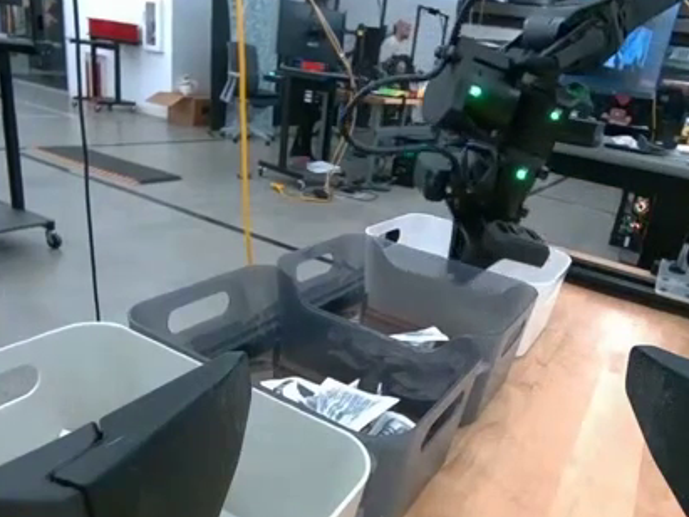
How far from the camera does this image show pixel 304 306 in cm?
41.6

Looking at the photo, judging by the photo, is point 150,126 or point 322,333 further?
point 150,126

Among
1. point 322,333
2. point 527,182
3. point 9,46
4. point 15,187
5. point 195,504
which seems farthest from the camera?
point 15,187

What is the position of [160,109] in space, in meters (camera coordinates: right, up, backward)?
(-1.604, 1.299, -4.912)

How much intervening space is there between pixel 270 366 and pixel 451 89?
0.858 feet

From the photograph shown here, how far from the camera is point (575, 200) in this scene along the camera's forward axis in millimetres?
4188

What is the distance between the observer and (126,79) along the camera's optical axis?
195.41 inches

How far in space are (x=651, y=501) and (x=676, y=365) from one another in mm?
307

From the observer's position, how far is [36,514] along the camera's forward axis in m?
0.05

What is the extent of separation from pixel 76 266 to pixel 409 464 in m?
2.23

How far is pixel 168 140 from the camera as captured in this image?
4404 mm

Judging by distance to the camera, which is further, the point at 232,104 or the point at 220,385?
the point at 232,104

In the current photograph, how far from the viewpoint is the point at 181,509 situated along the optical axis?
0.263ft

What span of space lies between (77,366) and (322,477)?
0.15 meters

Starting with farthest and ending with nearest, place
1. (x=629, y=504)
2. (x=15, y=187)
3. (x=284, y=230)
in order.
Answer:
(x=284, y=230) → (x=15, y=187) → (x=629, y=504)

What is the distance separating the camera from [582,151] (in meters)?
1.06

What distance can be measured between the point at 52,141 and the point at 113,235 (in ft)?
6.08

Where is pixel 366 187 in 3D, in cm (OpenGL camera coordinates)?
(15.6, 48.2, -370.4)

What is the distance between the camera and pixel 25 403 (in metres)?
0.29

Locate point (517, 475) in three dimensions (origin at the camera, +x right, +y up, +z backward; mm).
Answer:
(112, -141, -340)

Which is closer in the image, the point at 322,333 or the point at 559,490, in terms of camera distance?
the point at 559,490

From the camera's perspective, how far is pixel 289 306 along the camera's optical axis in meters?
0.42

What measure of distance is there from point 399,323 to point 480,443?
0.18m
